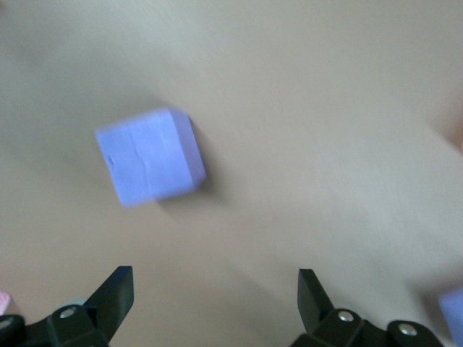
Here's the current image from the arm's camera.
Q1. How far left/right must the TCP travel to sit in line with the purple block at column 451, row 301? Reply in plain English.
A1. Just about 21.8 centimeters to the right.

Q2. How far left/right must the TCP travel to sit in line with the light blue block at column 150, row 152? Reply in plain English.
A2. Just about 5.0 centimeters to the left.

Q3. How far must I push the gripper forward so the fingertips line up with the purple block at column 451, row 301? Reply in plain English.
A3. About 9.7 centimeters along the axis.

Q4. How much further along its pointing direction must the tool tip go to reach the level of the light blue block at column 150, row 152? Reply in plain English.
A4. The light blue block at column 150, row 152: 4.5 centimeters.

Q5. up/down in my cam frame to face the light blue block at column 150, row 152
Reply in plain English.
A5. Up from the camera's view.

